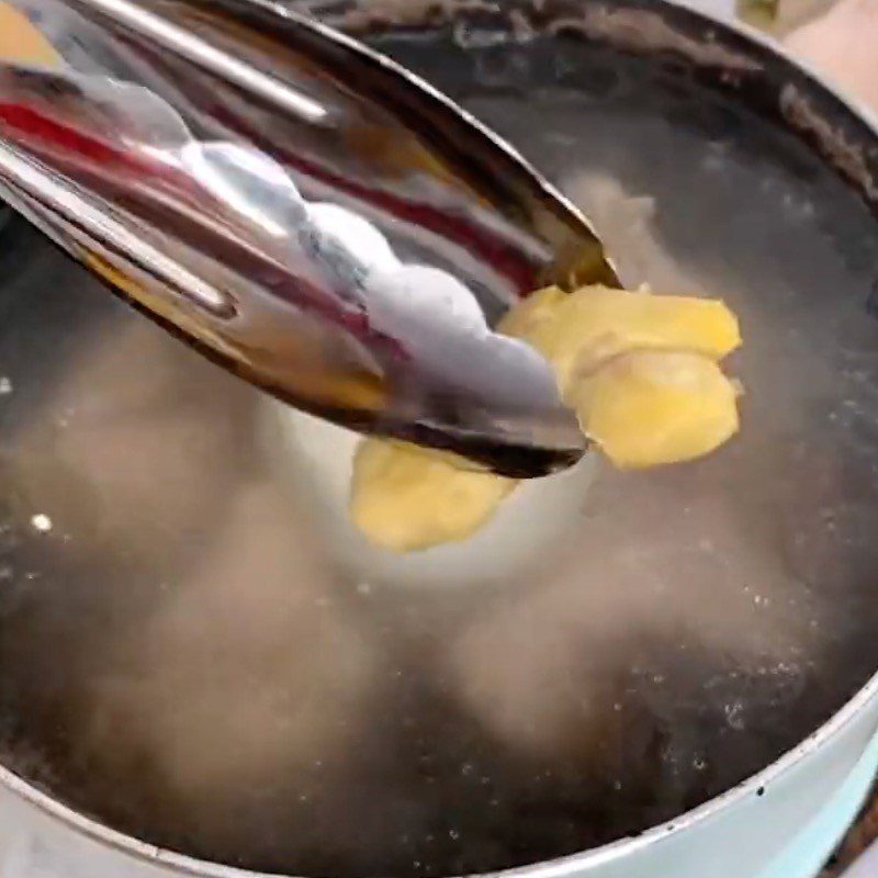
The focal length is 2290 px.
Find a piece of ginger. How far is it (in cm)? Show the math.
Location: (597, 379)
Edge pixels: (353, 517), (735, 319)
Apparent span = sqrt((735 - 353)**2 + (517 - 319)**2) = 430 px
Actual span ~ 7.0 cm
Depth = focal length * actual span / apparent span = 2290 * 7.0 / 430 = 37.3 cm
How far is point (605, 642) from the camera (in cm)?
37.8
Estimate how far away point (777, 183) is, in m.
0.434
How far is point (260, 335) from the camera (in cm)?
37.9
